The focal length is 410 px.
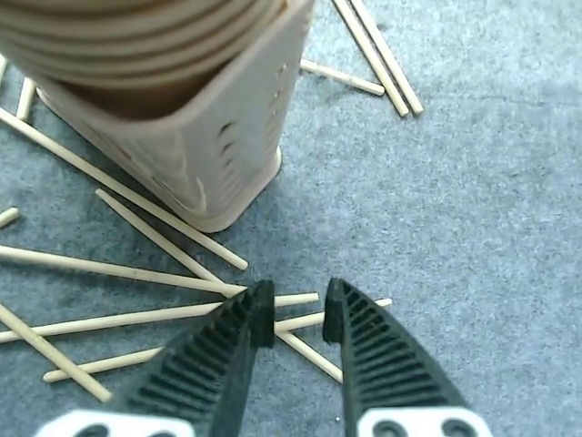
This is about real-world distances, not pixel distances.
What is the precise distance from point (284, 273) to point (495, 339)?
136 millimetres

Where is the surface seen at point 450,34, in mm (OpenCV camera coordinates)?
(103, -127, 284)

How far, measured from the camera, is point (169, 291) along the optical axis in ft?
0.764

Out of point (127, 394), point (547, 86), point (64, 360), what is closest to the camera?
point (127, 394)

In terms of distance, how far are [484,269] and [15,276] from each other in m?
0.273

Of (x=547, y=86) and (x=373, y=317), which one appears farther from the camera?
(x=547, y=86)

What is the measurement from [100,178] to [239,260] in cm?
9.2

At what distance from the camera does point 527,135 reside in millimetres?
278

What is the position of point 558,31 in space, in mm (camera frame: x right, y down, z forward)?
(186, -136, 296)

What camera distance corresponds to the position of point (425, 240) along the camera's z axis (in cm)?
25.7

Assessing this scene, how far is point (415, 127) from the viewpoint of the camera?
26.8cm

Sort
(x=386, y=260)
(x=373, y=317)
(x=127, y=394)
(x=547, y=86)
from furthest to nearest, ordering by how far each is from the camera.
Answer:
(x=547, y=86) → (x=386, y=260) → (x=373, y=317) → (x=127, y=394)

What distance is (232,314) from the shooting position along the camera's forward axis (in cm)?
11.2

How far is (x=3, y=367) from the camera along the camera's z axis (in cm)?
21.7

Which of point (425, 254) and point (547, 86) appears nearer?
point (425, 254)

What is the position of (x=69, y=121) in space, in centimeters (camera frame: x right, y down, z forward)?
(-13.4, -5.7, 23.9)

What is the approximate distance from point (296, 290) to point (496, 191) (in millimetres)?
146

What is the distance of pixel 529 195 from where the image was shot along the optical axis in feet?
0.889

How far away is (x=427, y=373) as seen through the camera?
91 mm

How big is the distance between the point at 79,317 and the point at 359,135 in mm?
195

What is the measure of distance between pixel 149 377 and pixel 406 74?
25.0 centimetres

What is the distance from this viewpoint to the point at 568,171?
27.7 centimetres

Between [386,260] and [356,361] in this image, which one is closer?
[356,361]
